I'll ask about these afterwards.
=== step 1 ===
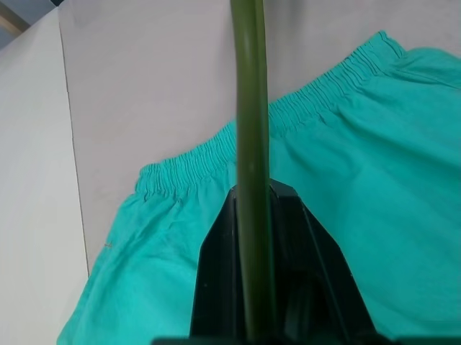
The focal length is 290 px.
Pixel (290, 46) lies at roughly 251 mm from the camera.
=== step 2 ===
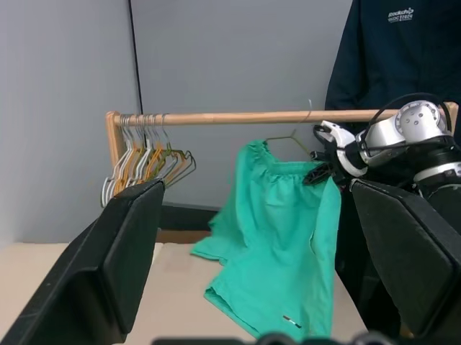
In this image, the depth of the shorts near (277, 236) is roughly 584 mm.
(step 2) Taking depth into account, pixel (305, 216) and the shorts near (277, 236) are 73 mm apart.
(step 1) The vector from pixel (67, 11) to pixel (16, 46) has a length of 117 mm.
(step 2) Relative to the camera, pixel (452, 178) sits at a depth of 341 mm.
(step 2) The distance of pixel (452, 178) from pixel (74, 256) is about 417 mm.
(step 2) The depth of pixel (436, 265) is 64 mm.
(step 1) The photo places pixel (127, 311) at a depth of 209 mm.
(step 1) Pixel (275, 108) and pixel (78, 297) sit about 233 mm from each other.
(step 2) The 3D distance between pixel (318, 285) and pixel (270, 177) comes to 237 mm.
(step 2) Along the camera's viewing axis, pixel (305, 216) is 556 mm out.
